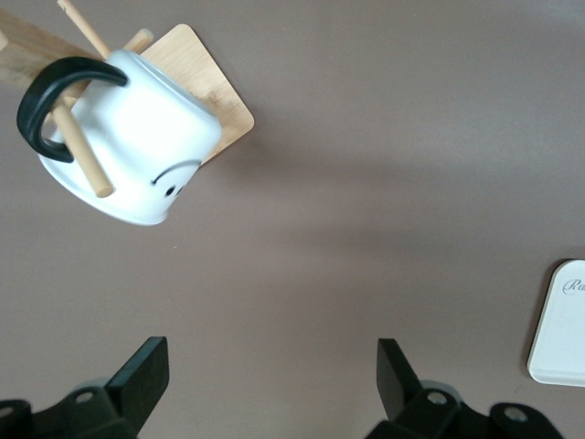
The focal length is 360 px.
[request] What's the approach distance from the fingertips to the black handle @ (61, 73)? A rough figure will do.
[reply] 3 centimetres
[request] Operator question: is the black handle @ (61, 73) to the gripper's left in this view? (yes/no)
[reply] yes
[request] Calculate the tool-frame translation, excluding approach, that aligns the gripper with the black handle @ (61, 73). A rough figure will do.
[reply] 11 centimetres to the left and 14 centimetres up
